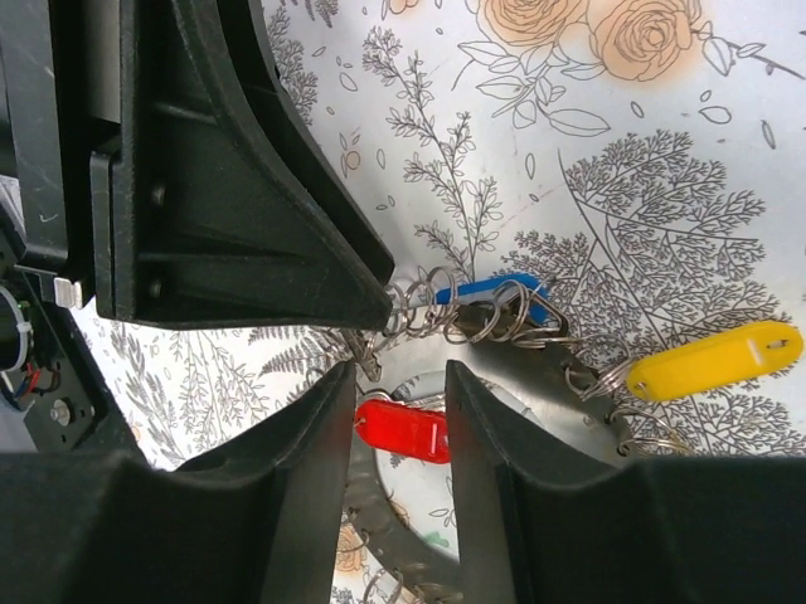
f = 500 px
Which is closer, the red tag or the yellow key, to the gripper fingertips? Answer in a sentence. The red tag is the closer one.
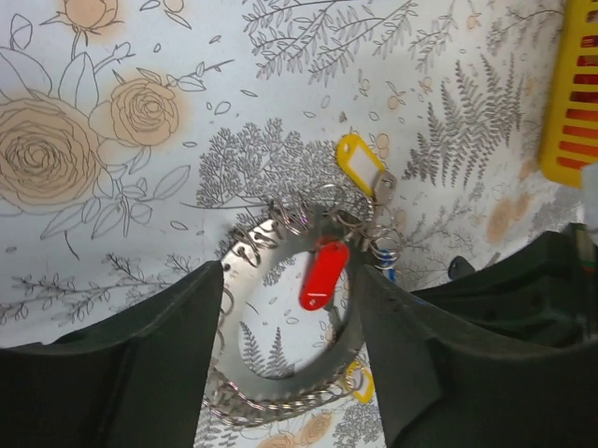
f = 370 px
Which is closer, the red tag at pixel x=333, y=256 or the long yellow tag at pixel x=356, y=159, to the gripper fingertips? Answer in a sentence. The red tag is the closer one.
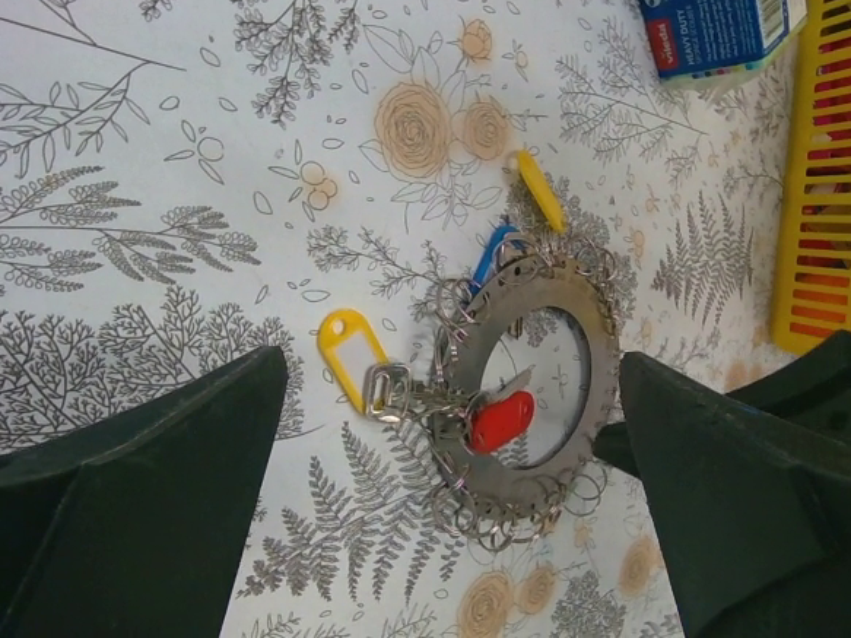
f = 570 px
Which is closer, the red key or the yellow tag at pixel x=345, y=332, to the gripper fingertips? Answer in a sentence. The yellow tag is the closer one.
